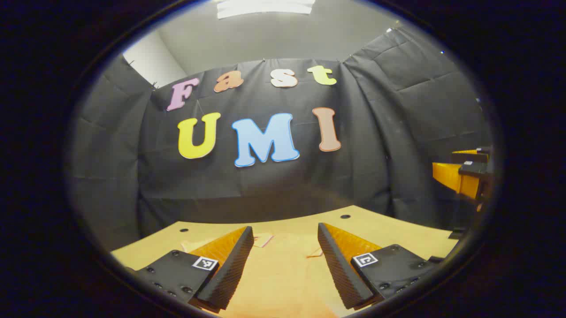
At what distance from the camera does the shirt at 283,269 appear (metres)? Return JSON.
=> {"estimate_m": 0.213}
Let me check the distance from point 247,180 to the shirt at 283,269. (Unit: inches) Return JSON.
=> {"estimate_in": 15.4}
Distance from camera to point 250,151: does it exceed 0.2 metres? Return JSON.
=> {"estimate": true}
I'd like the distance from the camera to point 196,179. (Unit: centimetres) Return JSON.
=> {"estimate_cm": 52.6}
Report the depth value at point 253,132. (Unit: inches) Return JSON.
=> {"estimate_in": 22.2}
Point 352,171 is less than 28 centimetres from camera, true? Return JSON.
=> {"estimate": false}
